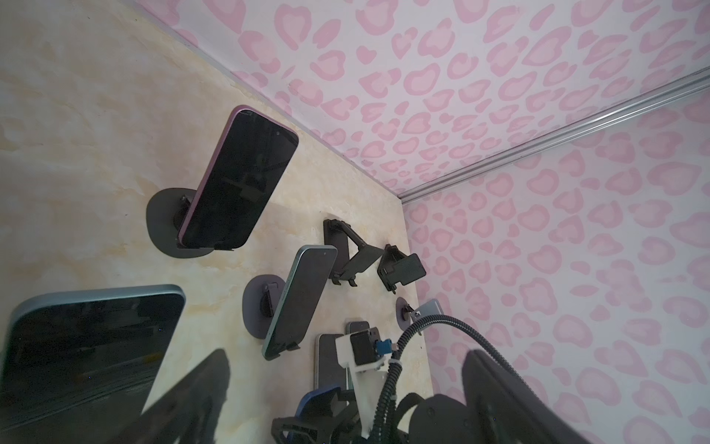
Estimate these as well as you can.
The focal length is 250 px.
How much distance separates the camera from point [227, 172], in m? Around 0.228 m.
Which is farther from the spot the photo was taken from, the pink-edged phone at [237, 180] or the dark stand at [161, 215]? The dark stand is the more distant one.
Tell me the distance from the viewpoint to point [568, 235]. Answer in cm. Maybe 64.8 cm.
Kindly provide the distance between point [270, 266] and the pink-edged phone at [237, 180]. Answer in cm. It's about 17.6 cm.
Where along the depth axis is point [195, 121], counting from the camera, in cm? Somewhere near 34.8 cm.
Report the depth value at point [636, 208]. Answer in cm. Close to 58.2 cm.
